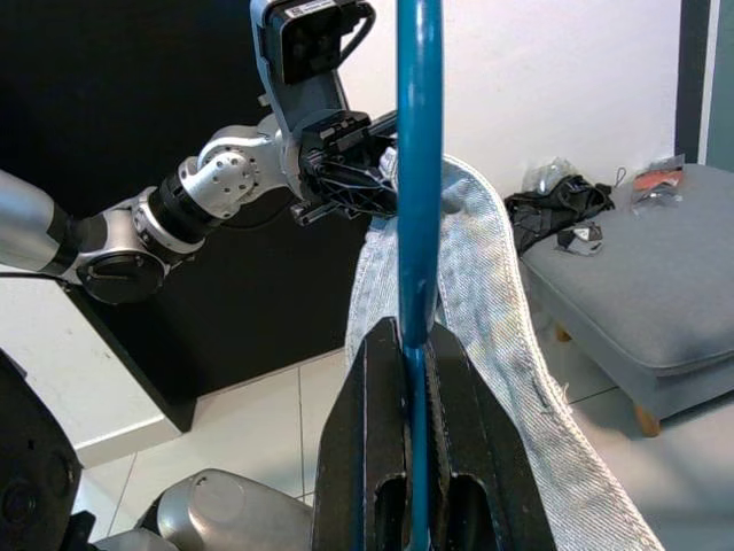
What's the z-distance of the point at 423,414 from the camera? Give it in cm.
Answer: Roughly 7.8 cm.
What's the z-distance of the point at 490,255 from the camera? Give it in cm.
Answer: Roughly 14.2 cm.
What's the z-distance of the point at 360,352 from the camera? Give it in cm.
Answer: Roughly 8.5 cm.
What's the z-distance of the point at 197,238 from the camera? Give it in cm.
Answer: Roughly 39.7 cm.
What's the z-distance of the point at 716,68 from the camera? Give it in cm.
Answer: Roughly 102.5 cm.
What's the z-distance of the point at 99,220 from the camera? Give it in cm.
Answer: Roughly 38.5 cm.
